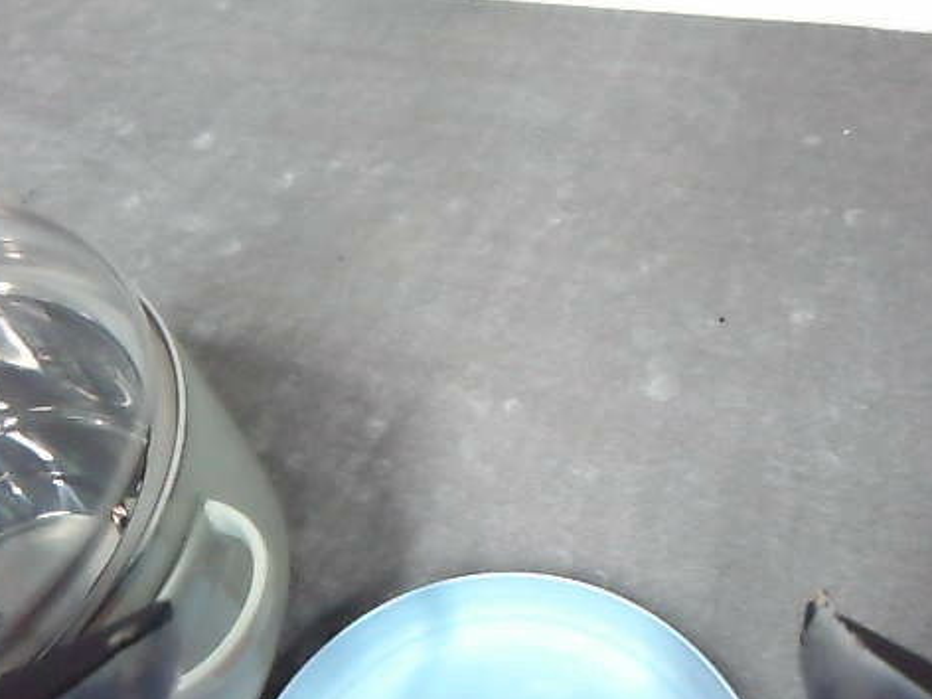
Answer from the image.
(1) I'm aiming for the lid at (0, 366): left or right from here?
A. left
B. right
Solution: A
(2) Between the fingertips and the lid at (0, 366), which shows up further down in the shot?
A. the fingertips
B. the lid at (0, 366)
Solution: A
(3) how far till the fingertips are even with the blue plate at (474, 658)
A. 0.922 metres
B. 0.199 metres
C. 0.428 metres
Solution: B
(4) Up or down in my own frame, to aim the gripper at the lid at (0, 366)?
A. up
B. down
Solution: B
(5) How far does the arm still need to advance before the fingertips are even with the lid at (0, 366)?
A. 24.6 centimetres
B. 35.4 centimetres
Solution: A
